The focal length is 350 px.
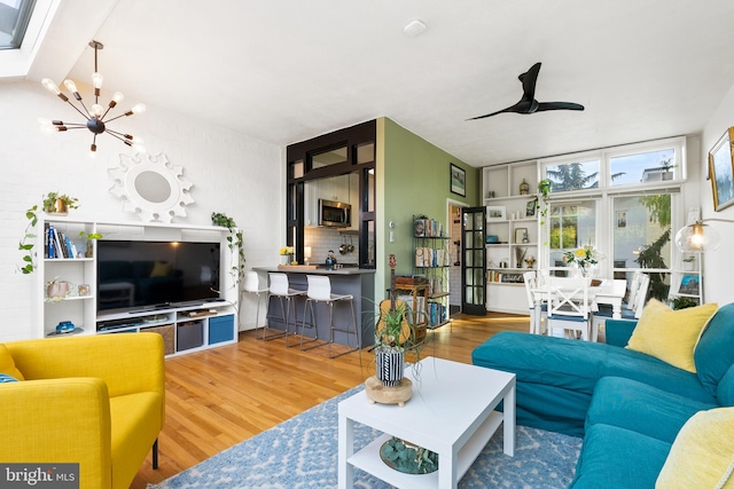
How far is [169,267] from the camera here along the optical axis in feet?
13.3

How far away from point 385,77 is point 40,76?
3141mm

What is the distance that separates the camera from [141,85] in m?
3.56

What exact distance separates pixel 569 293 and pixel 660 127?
3.01 meters

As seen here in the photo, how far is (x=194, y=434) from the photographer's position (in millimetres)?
2248

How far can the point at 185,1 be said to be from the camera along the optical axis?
237 centimetres

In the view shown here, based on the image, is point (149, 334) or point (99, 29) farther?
point (99, 29)

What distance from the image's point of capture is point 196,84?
3.53m

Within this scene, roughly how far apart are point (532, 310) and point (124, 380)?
4.09 metres

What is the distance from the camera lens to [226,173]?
4.78 meters

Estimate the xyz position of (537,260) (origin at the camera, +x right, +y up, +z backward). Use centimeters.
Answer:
(313, -30, -639)

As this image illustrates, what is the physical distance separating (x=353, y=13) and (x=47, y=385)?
2686 mm

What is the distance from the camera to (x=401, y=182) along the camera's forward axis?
4.77 metres

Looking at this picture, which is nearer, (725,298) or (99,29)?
(99,29)

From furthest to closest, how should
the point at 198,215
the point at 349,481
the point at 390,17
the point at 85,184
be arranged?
the point at 198,215
the point at 85,184
the point at 390,17
the point at 349,481

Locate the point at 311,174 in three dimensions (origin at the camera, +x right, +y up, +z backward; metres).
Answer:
(-0.83, 1.04, -5.17)

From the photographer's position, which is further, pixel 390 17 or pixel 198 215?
pixel 198 215

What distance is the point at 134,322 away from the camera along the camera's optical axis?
3805 mm

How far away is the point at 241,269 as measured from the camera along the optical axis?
4750 mm

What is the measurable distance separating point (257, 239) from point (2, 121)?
2827 mm

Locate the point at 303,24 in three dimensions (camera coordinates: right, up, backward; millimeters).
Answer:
(-479, 1659, -2617)

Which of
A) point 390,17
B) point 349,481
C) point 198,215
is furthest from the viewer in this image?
point 198,215

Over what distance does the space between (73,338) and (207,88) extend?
2.82 meters
